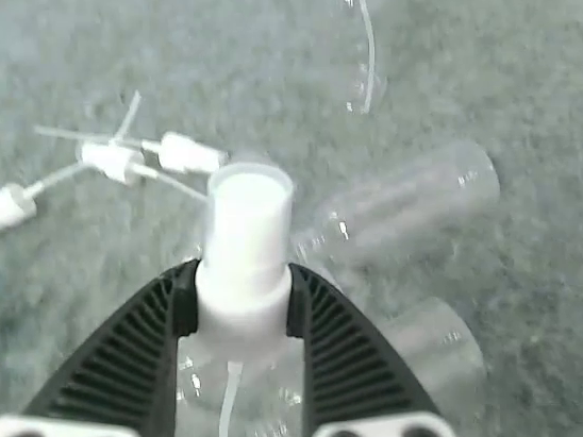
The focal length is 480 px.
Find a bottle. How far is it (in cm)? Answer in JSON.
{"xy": [381, 220], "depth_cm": 26.5}
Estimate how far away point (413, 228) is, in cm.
26.1
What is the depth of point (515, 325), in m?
0.226
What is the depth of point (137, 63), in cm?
36.7
